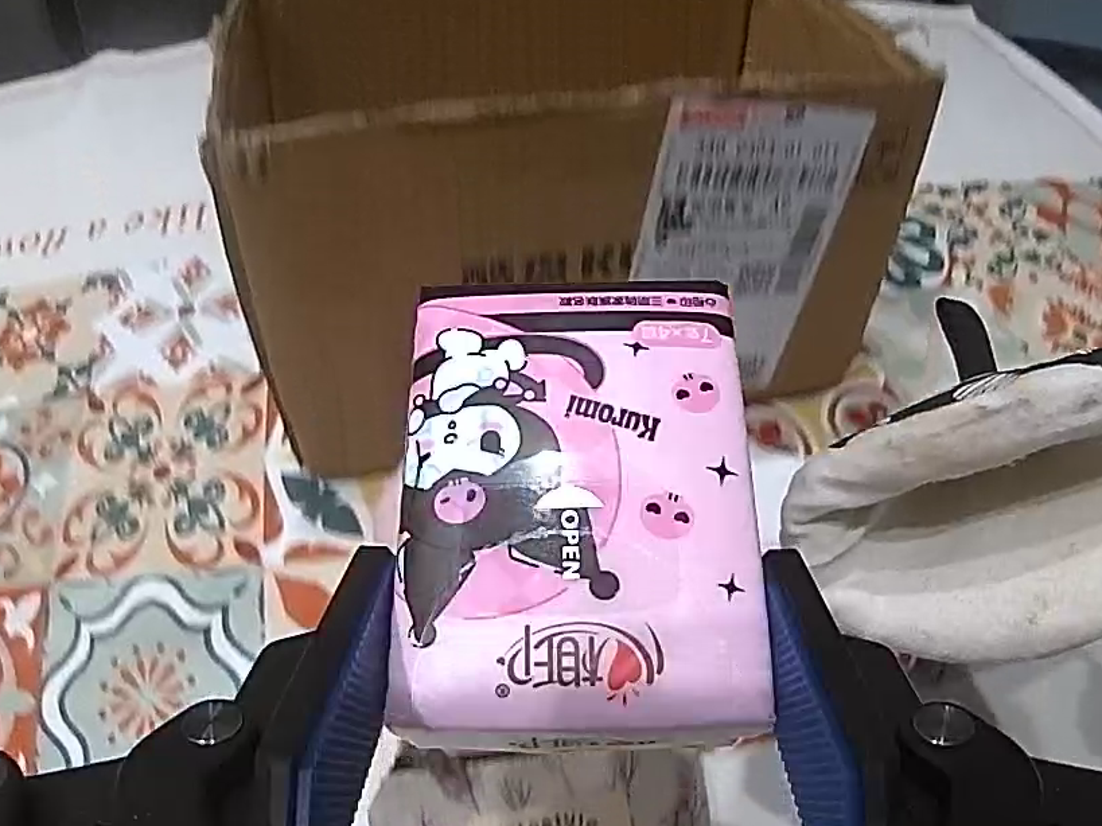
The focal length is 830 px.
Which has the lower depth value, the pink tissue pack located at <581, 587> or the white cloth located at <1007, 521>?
pink tissue pack
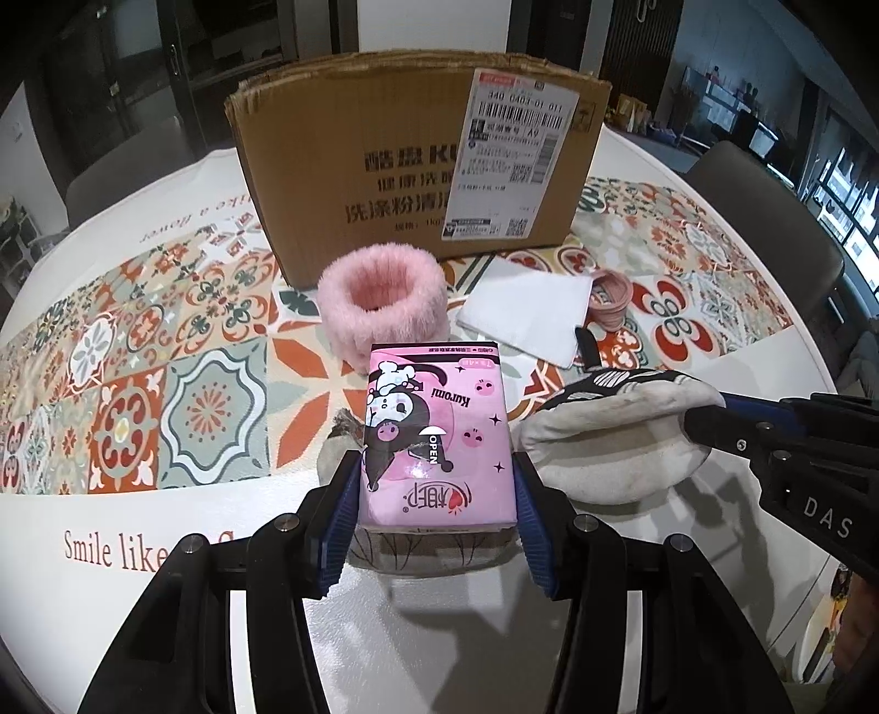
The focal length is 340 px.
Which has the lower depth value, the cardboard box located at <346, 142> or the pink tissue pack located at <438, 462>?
pink tissue pack
